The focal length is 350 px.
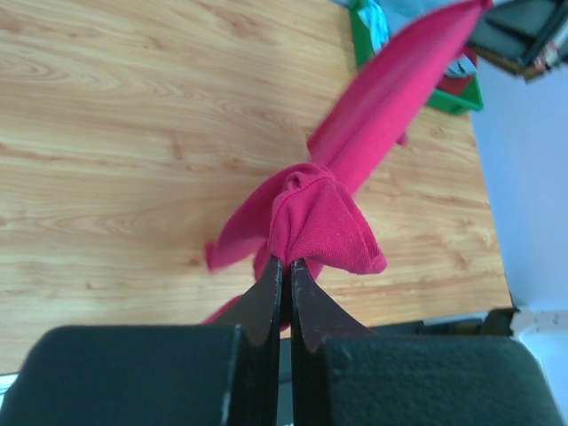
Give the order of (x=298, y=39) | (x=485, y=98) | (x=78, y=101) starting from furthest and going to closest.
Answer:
(x=485, y=98), (x=298, y=39), (x=78, y=101)

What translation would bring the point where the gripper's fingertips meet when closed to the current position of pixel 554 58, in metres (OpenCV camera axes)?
(0.220, -0.151, 0.134)

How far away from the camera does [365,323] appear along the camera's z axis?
604 millimetres

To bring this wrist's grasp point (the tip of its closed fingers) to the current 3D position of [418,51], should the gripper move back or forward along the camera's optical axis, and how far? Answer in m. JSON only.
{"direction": "forward", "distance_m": 0.124}

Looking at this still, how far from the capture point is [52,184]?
1.397ft

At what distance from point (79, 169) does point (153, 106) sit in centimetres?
14.4

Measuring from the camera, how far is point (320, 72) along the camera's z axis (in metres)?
0.706

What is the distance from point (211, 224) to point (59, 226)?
191 millimetres

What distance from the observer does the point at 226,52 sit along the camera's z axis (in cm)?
60.5

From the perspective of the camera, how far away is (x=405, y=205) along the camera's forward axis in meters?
0.729

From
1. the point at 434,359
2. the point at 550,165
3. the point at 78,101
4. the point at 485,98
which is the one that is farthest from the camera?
the point at 485,98

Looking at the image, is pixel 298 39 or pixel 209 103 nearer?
pixel 209 103

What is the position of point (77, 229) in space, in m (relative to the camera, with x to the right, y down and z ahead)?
(-0.264, 0.017, 0.427)

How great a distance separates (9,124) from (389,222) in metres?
0.620

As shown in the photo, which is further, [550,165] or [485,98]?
[485,98]

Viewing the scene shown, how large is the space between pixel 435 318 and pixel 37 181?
27.72 inches

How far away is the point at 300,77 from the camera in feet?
2.213

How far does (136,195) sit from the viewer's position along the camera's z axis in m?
0.471

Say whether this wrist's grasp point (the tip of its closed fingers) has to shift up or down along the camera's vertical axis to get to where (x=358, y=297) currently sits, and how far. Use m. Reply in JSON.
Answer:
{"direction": "down", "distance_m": 0.125}

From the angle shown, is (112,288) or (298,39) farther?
(298,39)

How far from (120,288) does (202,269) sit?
108mm

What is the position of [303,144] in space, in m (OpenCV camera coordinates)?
(0.026, -0.131, 0.637)

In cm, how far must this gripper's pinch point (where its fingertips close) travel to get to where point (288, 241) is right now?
1.3

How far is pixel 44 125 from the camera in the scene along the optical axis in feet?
1.437

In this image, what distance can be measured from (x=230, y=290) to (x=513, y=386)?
1.616ft

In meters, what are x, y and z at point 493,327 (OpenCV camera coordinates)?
(0.349, 0.191, 0.587)

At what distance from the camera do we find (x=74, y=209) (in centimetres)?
43.0
